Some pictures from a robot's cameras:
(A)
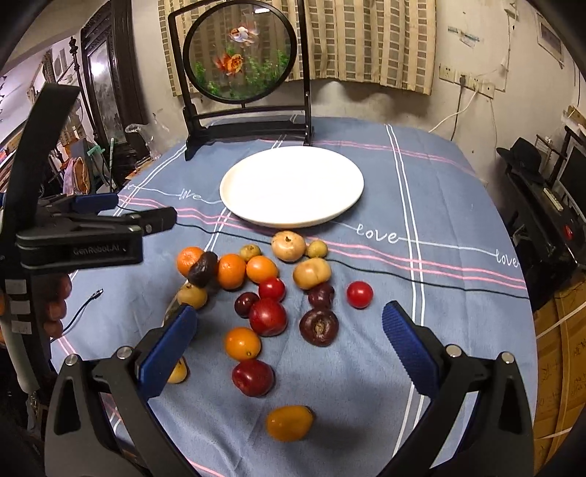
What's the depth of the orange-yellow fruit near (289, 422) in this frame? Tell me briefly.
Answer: Approximately 14.9 cm.
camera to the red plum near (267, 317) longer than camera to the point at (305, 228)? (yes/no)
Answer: No
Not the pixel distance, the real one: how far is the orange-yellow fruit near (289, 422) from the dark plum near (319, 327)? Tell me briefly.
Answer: Roughly 10.4 cm in a straight line.
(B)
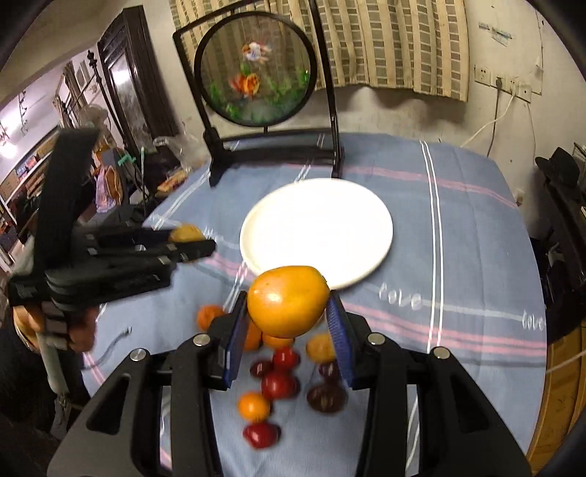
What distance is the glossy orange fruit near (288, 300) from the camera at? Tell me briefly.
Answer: 10.1 cm.
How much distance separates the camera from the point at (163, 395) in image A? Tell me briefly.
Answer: Close to 18.2 cm.
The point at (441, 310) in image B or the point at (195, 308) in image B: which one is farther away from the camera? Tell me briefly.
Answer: Probably the point at (195, 308) in image B.
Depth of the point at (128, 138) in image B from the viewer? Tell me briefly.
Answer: Looks like 143.5 cm.
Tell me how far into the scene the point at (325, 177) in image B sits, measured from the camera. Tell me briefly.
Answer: Close to 50.8 cm.
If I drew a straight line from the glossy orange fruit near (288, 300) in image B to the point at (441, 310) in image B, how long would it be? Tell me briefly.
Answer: approx 26.5 cm
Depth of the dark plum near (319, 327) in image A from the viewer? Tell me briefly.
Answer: Estimated at 22.2 cm.
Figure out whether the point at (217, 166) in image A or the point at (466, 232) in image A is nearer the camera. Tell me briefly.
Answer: The point at (466, 232) in image A sits closer.
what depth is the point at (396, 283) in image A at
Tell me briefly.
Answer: It's 26.2 cm away.
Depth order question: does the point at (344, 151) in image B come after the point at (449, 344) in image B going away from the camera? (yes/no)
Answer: Yes
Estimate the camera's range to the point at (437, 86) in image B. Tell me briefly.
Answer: That's 58.5 cm.
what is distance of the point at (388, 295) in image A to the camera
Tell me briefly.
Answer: About 25.2 cm from the camera.
